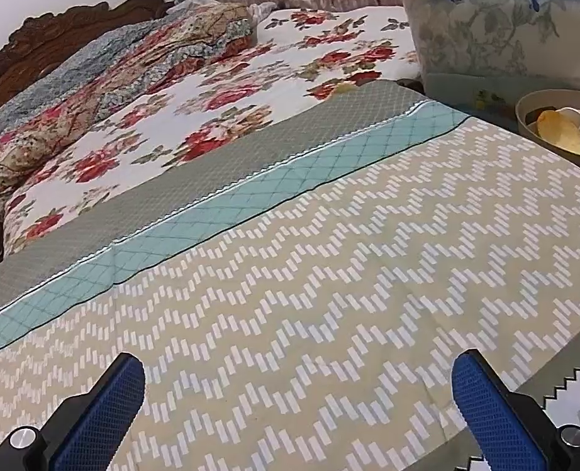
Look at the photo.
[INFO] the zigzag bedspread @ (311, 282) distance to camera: 30.4 centimetres
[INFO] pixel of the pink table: not in this picture
